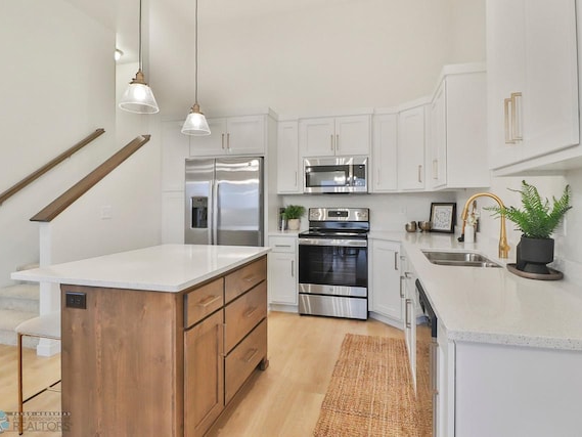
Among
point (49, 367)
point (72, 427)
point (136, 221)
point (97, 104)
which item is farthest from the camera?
point (97, 104)

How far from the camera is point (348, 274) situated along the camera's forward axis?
3439 millimetres

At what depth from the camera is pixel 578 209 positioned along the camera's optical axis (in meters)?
1.37

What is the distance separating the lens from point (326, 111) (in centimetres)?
373

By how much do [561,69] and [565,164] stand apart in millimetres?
374

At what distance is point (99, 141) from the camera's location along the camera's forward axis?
438 centimetres

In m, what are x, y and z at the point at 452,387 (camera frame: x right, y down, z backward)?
(0.46, 0.47, -0.88)

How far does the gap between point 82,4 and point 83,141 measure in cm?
168

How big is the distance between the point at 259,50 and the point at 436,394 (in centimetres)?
441

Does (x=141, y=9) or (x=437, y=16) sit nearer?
(x=437, y=16)

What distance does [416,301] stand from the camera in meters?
1.62

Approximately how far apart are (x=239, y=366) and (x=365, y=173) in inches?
98.7

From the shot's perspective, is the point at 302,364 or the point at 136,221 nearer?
the point at 302,364

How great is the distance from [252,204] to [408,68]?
2.47 metres

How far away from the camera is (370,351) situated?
2.67m

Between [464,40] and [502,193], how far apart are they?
1779 mm

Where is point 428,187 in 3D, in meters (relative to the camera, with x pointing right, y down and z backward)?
(1.41, -0.31, -3.24)

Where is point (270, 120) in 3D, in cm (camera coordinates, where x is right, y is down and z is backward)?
(-24, -115, -374)

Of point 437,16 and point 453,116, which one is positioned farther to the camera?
point 437,16

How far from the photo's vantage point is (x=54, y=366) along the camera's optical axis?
2459 millimetres

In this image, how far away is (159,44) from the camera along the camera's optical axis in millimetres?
4878

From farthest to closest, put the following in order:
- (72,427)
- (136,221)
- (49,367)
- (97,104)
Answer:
(97,104), (136,221), (49,367), (72,427)

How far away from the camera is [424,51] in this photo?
3.71 m
